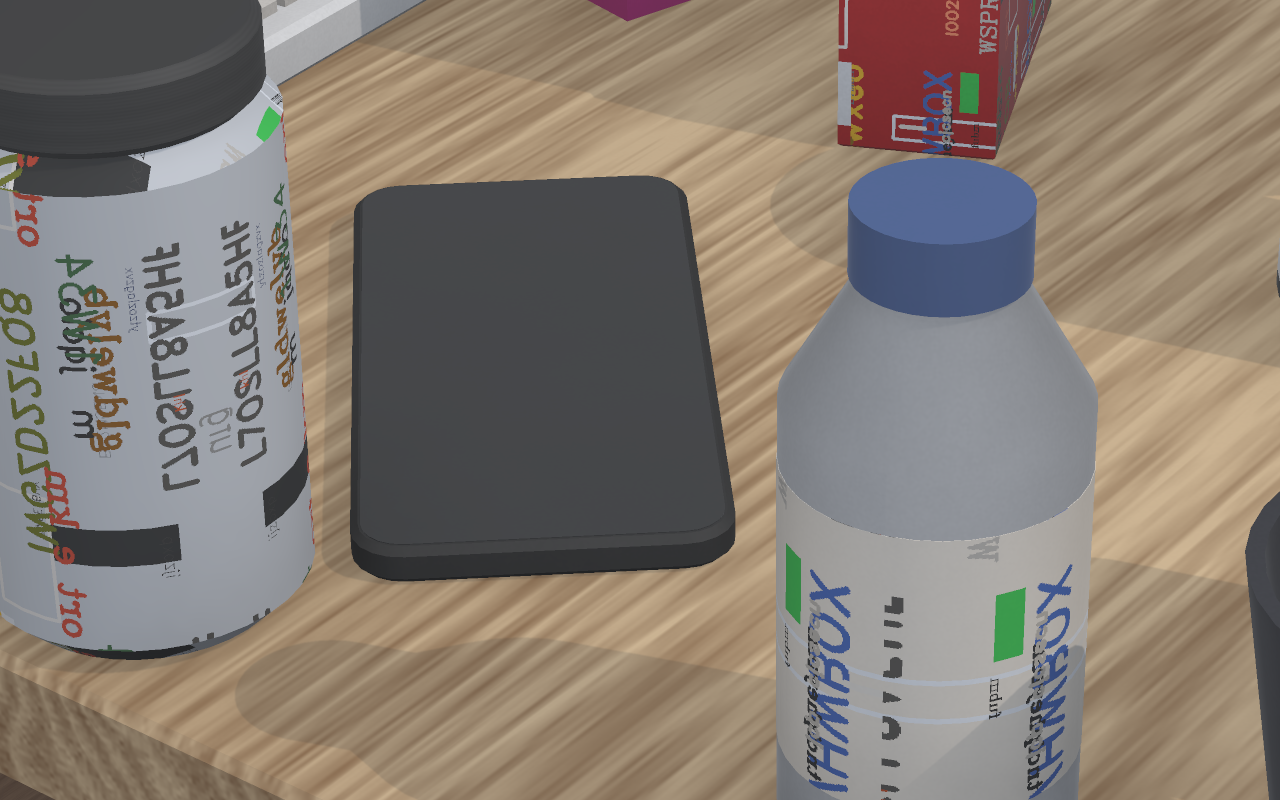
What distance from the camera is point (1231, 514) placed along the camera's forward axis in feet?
2.415

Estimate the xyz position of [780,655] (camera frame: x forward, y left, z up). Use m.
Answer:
(0.637, -0.024, -0.043)

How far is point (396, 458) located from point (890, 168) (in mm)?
169

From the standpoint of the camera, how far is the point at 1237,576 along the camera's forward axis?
71.7 centimetres

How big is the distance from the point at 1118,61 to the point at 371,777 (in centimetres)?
33.3

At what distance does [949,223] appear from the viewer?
23.30 inches

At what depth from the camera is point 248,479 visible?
68.4cm

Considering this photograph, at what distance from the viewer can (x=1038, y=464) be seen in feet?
1.962

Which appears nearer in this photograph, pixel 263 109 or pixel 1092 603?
pixel 263 109

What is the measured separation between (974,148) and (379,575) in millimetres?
217

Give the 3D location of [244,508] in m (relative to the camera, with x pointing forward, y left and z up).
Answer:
(0.686, 0.072, -0.020)

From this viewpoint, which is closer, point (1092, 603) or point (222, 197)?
point (222, 197)

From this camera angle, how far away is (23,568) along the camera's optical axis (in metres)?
0.689

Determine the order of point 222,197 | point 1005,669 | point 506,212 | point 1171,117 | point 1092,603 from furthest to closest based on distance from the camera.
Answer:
1. point 1171,117
2. point 506,212
3. point 1092,603
4. point 222,197
5. point 1005,669

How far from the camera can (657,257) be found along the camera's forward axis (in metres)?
0.815

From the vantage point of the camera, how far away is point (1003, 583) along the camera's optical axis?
60.6 centimetres

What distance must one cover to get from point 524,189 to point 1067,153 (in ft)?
0.422
